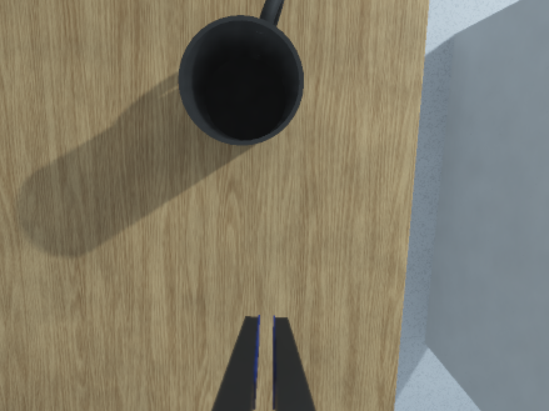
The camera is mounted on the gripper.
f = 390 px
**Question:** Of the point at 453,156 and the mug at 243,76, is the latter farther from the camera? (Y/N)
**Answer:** N.

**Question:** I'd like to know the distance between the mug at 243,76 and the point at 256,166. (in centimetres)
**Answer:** 8.1cm.

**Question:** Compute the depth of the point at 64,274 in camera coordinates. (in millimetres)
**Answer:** 372mm.

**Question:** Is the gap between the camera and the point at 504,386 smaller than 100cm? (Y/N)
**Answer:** Y.

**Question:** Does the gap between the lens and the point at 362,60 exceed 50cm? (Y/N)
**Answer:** N.

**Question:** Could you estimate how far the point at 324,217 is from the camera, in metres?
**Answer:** 0.375m.

